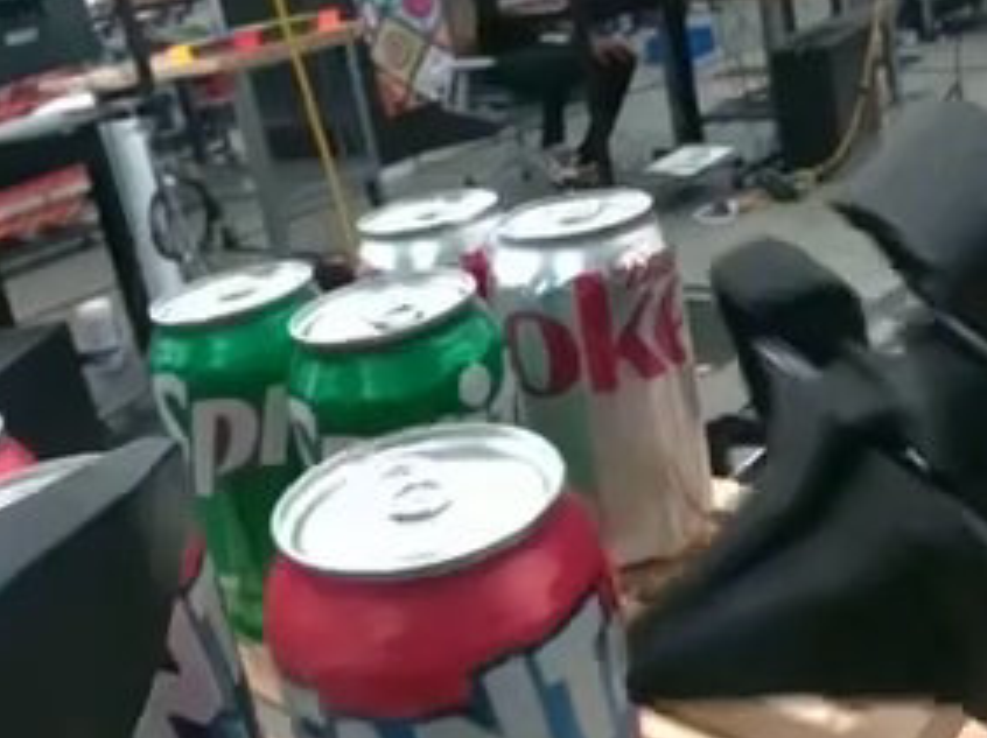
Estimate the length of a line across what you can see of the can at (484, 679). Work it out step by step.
True size ~ 5.4 cm
Opposite edges: (292, 711), (623, 656)
Size in the image = sqrt((623 - 292)**2 + (711 - 656)**2) = 336 px
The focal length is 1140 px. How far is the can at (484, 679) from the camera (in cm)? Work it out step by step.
Depth = focal length * true size / size in the image = 1140 * 5.4 / 336 = 18.3 cm
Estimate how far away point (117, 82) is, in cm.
341.6
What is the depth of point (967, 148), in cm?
21.6
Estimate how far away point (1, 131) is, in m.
3.151
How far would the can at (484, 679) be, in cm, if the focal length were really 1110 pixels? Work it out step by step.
Depth = focal length * true size / size in the image = 1110 * 5.4 / 336 = 17.8 cm
